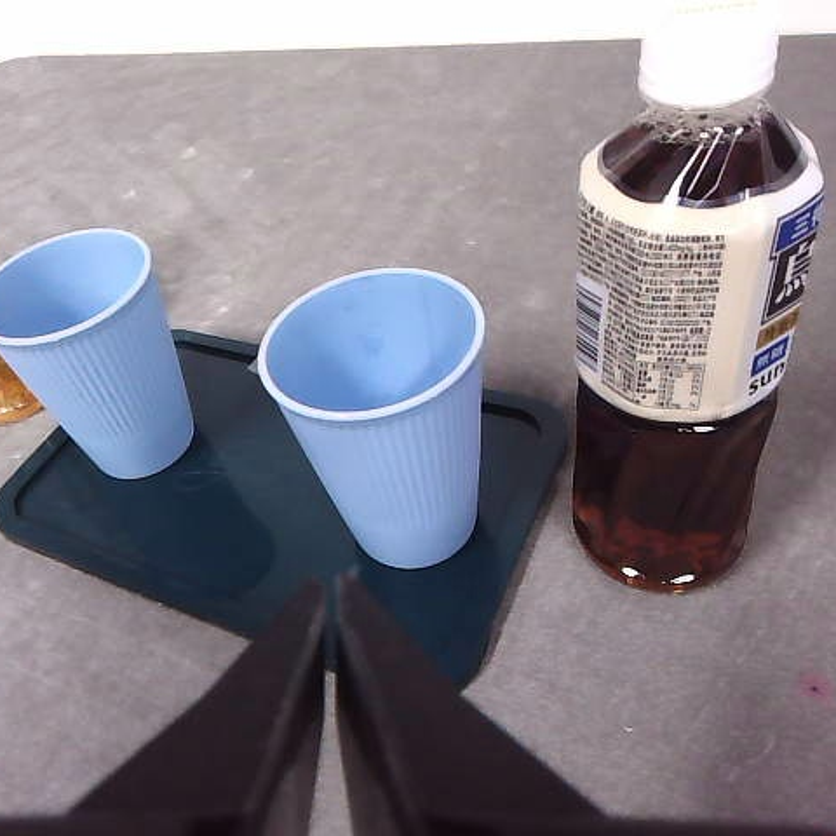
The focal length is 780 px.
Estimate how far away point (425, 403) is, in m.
0.26
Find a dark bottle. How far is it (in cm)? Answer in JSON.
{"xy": [701, 199], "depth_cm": 19.4}
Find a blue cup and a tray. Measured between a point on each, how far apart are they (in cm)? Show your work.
Blue cup: at (58, 296), depth ~ 38.3 cm
Tray: at (216, 539), depth ~ 36.7 cm
Difference in the image plane ~ 14.0 cm
Depth difference = 38.3 - 36.7 = 1.6 cm
Distance = sqrt(difference in the image plane**2 + depth difference**2) = sqrt(14.0**2 + 1.6**2) = 14.1 cm
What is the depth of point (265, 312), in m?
0.49
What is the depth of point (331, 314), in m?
0.32
